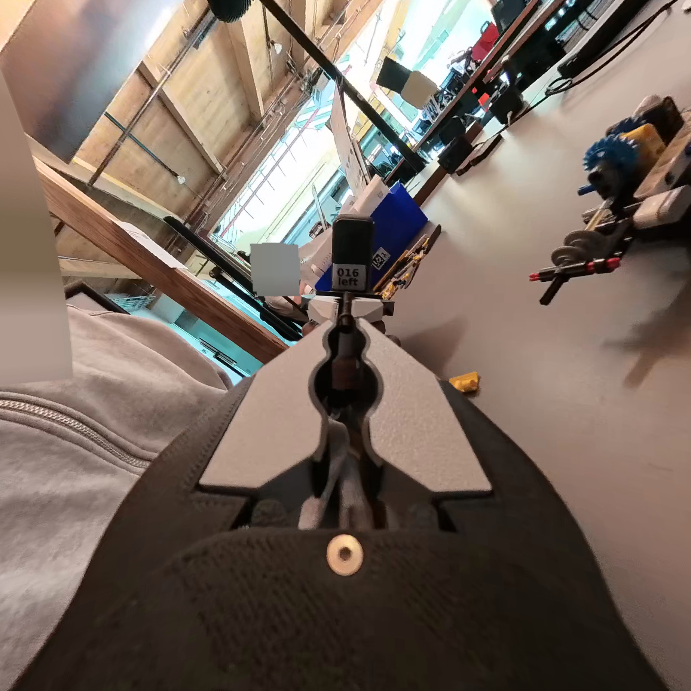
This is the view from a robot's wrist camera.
[request] Distance from pixel (511,342) to pixel (63,22) (centimeters)?
[reply] ~292.3 centimetres
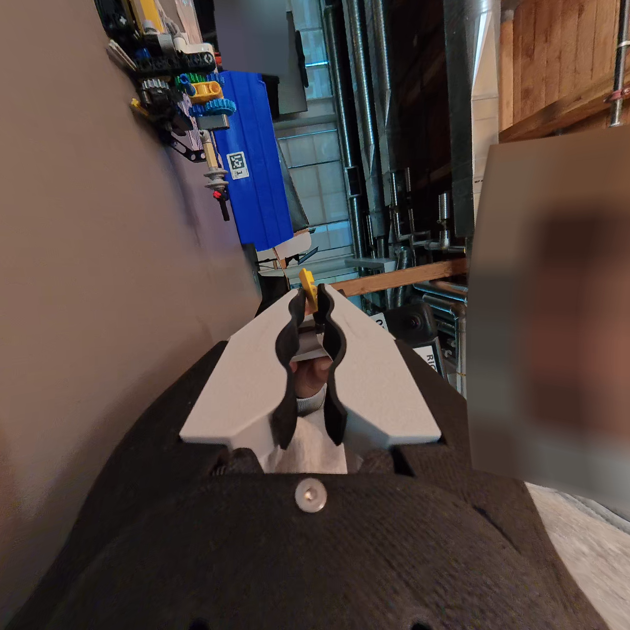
[request] Distance from pixel (429,92) to pixel (163,155) (centimeters)?
[reply] ~460.2 centimetres
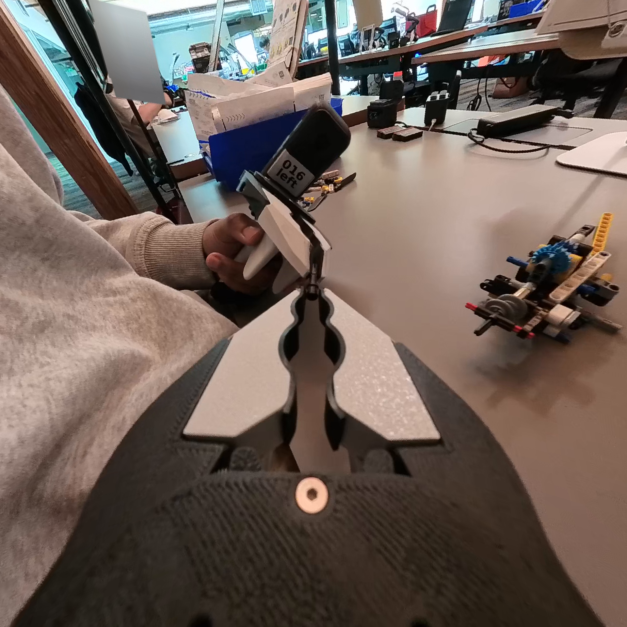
[request] Distance from pixel (97,420) to pixel (474,204) (centimeters)?
[reply] ~44.1 centimetres
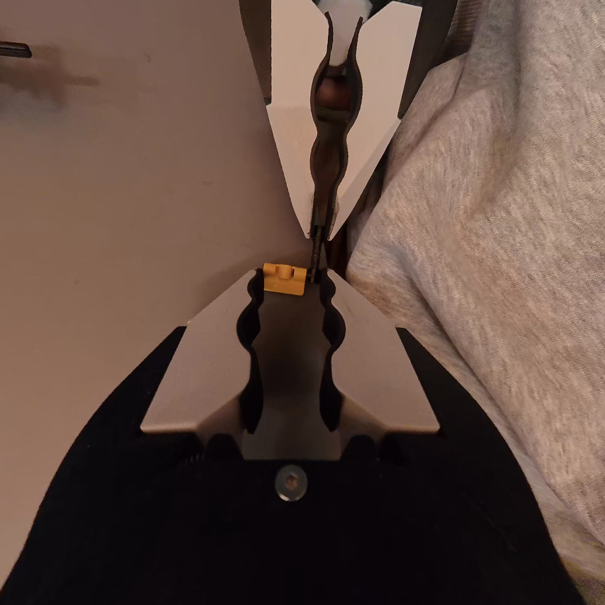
[request] Distance from pixel (471,593) to pixel (371,417) (centimeters)?
[reply] ~3.1 centimetres
